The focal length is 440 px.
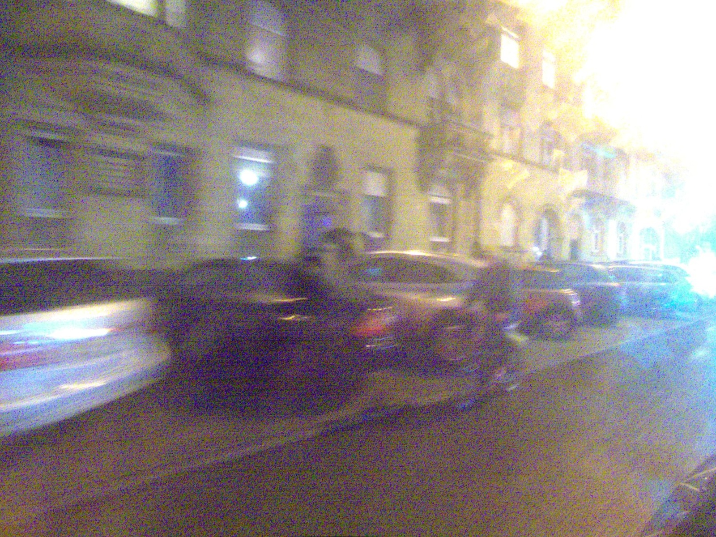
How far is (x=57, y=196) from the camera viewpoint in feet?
27.7

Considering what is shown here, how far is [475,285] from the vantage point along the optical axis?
5.39 meters

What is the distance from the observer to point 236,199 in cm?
1059

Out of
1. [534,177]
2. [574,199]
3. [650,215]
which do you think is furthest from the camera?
[650,215]

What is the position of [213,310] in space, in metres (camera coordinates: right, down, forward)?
(-1.65, 0.46, 4.99)

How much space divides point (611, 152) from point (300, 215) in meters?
21.6

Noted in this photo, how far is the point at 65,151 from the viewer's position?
850 cm

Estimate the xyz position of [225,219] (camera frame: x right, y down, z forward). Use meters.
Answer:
(-3.17, -1.11, 10.42)

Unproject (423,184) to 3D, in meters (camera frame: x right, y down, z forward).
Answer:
(2.18, -2.73, 15.08)

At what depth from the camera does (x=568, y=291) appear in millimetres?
9522

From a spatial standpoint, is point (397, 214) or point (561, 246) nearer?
point (397, 214)

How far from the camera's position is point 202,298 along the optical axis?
16.7 ft

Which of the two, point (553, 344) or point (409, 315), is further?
point (553, 344)

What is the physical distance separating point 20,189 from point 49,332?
6.52 metres

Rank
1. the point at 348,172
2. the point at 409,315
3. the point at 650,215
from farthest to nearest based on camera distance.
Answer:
the point at 650,215, the point at 348,172, the point at 409,315

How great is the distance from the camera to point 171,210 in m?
10.2

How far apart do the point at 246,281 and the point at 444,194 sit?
1269 centimetres

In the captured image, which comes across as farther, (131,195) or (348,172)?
(348,172)

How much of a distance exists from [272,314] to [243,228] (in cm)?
648

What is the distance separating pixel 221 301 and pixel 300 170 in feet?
24.1

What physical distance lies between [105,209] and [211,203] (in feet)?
7.40

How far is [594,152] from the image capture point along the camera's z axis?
24.7m

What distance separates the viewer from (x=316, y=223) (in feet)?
46.0
